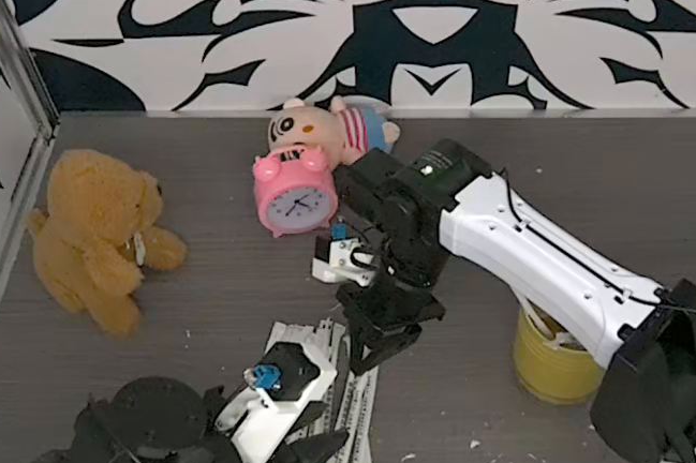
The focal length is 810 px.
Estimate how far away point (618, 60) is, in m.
1.211
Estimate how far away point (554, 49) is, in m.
1.182
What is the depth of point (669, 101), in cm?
127.1
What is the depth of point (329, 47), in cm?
117.8
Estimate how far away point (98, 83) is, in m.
1.216
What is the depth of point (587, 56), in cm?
120.5
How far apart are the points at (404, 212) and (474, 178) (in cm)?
6.5
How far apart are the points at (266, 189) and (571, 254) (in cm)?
50.1
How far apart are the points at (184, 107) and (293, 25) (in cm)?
24.1
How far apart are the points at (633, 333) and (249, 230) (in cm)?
60.7
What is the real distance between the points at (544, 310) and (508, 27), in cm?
61.7
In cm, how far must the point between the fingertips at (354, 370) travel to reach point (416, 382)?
13.6
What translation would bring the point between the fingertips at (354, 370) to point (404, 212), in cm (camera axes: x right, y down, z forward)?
5.2, -16.7, -17.0
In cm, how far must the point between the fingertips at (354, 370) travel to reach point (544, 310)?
27.6
